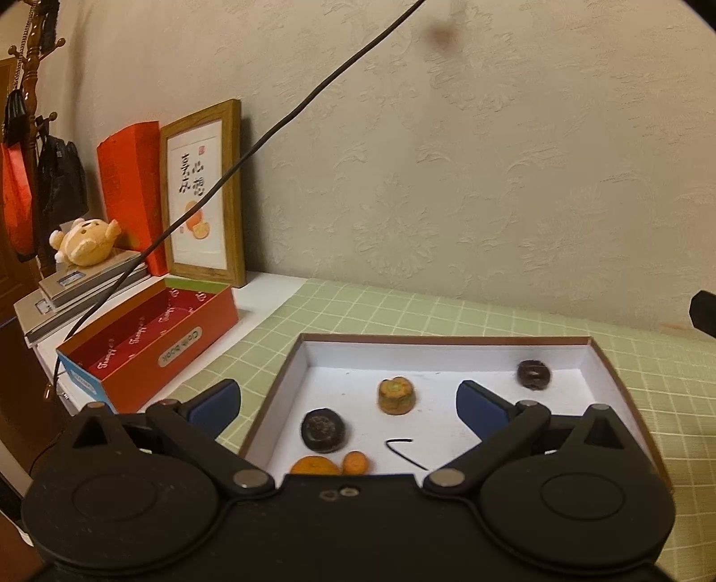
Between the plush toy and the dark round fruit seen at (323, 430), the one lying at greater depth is the plush toy.
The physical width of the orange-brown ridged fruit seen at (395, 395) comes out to 3.6 centimeters.
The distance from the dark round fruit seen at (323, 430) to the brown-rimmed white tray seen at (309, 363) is 11.7 centimeters.
